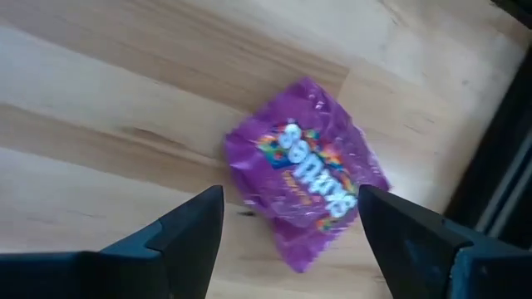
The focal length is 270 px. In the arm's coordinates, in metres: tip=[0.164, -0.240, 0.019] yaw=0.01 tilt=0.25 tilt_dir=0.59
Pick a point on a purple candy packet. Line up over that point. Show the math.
Purple candy packet: at (302, 158)
Where the gripper would land: (284, 179)
Gap right in the image ≈ 0.008 m
Gap up in the image ≈ 0.011 m
Image right, in the arm's axes = (cos(yaw), sin(yaw)) = (cos(0.01), sin(0.01)) = (1.000, 0.010)
Image up, in the arm's axes = (-sin(yaw), cos(yaw)) = (-0.010, 1.000)
Move = gap right * image right + gap up * image up = 0.008 * (1.000, 0.010) + 0.011 * (-0.010, 1.000) = (0.008, 0.011) m
Target = tip + move = (0.164, -0.240) + (0.008, 0.011) = (0.172, -0.229) m
Length of the move = sqrt(0.008^2 + 0.011^2) = 0.014 m
Lined up before moving (within 0.02 m)? 0.014 < 0.02, so yes
